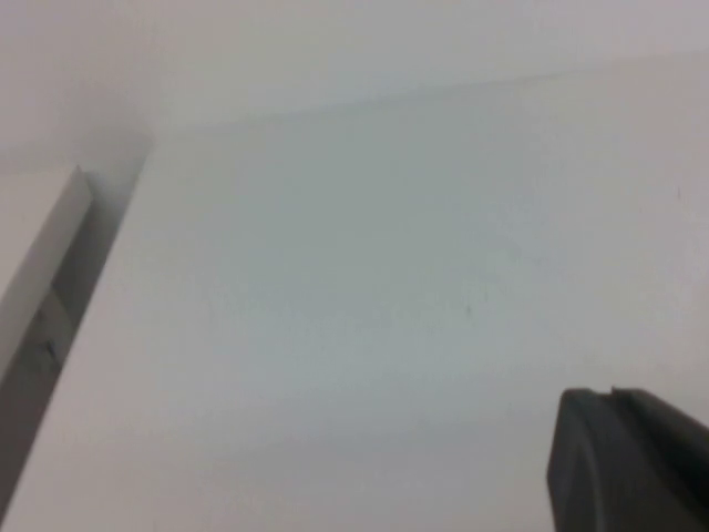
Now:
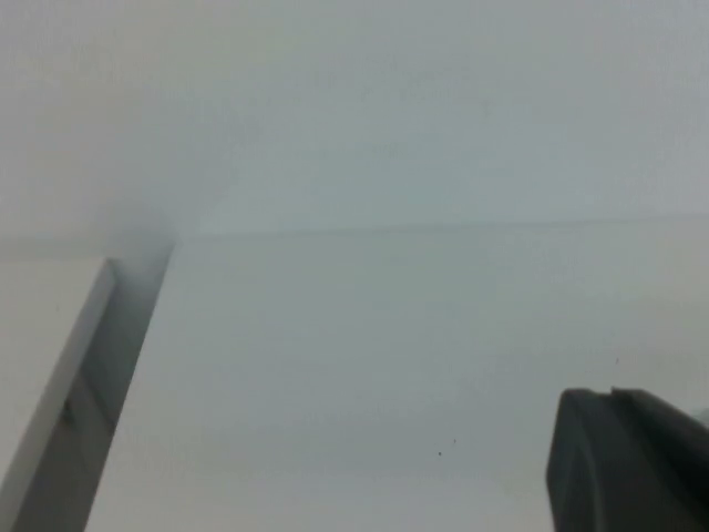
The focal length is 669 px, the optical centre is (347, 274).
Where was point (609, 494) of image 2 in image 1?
on the gripper
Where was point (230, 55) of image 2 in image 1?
out of view
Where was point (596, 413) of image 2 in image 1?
on the gripper
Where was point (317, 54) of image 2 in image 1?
out of view
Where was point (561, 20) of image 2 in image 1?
out of view
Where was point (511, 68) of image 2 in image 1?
out of view
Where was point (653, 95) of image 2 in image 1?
out of view
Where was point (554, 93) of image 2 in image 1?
out of view
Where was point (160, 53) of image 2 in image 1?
out of view
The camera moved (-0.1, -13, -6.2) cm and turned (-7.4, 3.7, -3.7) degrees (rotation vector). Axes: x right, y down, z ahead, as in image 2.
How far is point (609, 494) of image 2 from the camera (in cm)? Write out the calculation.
In image 1: it moves with the camera, so can't triangulate
Estimated depth: about 8.0 cm
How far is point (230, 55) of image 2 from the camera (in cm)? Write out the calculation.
In image 1: out of view, so can't triangulate
Estimated depth: about 54.3 cm
